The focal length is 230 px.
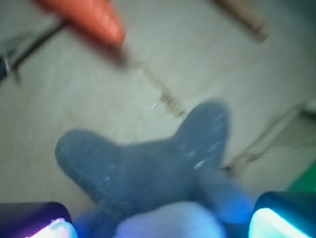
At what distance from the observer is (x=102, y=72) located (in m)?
0.10

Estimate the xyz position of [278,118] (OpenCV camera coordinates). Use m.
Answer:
(0.053, 0.000, 0.098)

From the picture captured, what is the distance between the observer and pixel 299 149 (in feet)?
0.29

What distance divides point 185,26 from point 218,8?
0.02 m

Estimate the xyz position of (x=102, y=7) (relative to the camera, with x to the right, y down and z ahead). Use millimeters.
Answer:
(-21, -42, 87)

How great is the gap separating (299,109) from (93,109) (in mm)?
85

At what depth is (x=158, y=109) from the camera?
10.0cm

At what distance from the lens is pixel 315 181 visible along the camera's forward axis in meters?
0.08

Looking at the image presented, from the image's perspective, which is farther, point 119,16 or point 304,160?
point 119,16

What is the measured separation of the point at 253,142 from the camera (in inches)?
3.78

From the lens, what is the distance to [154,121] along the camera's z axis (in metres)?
0.10

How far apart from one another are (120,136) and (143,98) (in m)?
0.02

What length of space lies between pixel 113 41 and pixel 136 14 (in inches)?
1.26

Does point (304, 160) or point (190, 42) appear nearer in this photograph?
point (304, 160)

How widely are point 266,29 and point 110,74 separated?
76mm

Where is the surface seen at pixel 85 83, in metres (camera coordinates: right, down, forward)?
(-0.033, -0.016, 0.103)

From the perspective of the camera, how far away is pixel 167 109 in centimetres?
10.0

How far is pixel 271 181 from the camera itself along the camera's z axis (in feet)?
0.29

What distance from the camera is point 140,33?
4.29 inches

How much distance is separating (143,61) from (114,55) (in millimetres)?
14
